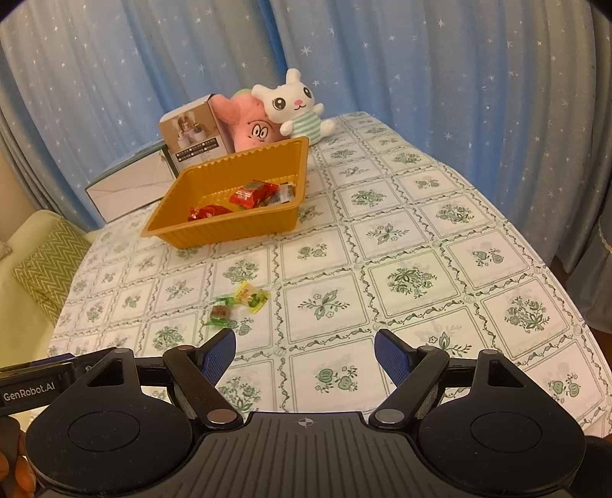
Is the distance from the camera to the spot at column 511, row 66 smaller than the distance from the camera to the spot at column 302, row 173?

nope

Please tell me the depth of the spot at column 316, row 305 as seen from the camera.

roughly 30.4 centimeters

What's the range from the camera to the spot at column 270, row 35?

roughly 58.1 centimeters

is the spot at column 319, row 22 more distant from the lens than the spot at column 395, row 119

nope

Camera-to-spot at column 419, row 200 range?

roughly 38.3 centimeters

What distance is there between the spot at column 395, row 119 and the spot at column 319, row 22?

roughly 38.5 centimeters

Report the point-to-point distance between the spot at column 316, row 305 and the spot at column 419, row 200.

roughly 21.9 centimeters

